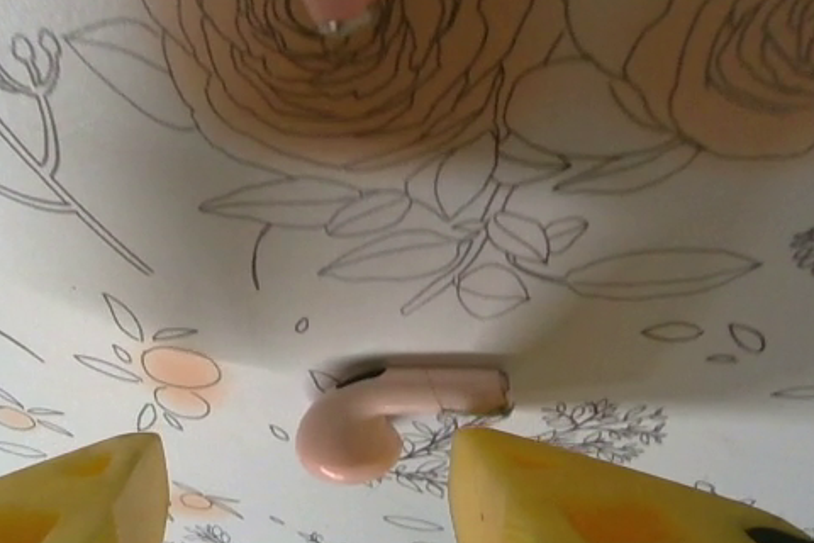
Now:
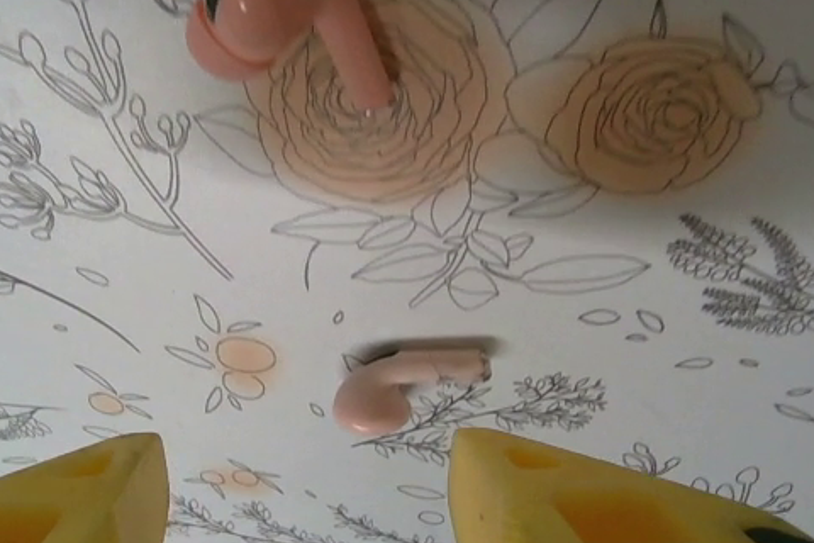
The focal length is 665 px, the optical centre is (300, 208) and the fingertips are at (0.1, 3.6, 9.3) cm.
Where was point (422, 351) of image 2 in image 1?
[418, 370]
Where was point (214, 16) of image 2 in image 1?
out of view
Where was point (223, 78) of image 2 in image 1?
out of view
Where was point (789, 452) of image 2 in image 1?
out of view
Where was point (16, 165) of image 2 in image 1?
out of view
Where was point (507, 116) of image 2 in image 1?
[565, 32]
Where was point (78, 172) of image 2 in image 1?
out of view
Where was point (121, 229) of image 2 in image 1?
out of view
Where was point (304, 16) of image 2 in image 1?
out of view
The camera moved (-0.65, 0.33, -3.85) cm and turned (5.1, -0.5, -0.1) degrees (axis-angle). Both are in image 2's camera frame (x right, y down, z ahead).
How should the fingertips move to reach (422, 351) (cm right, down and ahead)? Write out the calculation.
In image 1: (418, 370)
Lens distortion: small
Corrected for the turn = (418, 370) rotated by (-5.1, 0.5, 0.1) degrees = (427, 435)
Shift in y = 435 - 351 = 84 px
Pixels from centre = 435 - 208 = 227 px
Depth = (focal length * move down - pixels from centre * move ahead) / shift = (665 * 0.33 - 227 * (-3.85)) / 84 = (219.45 - (-873.95)) / 84 = 1093.4 / 84 = 13.0 cm
Right of the camera = (x - centre x) * depth / focal length = (422 - 300) * 13.0 / 665 = 2.4 cm
Down from the camera = (y - centre y) * depth / focal length = (351 - 208) * 13.0 / 665 = 2.8 cm
Offset = (right, down, depth) - fingertips = (2.4, 2.8, 13.0) - (0.1, 3.6, 9.3) = (2.3, -0.8, 3.7) cm
Between the fingers? no
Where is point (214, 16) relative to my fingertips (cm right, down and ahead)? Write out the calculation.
In image 1: out of view, so can't triangulate
Depth by eye ~ 8.4 cm
Right of the camera = (x - centre x) * depth / focal length = (214 - 300) * 8.4 / 665 = -1.1 cm
Down from the camera = (y - centre y) * depth / focal length = (16 - 208) * 8.4 / 665 = -2.4 cm
Offset = (right, down, depth) - fingertips = (-1.1, -2.4, 8.4) - (0.1, 3.6, 9.3) = (-1.2, -6.0, -0.9) cm
Between the fingers? no
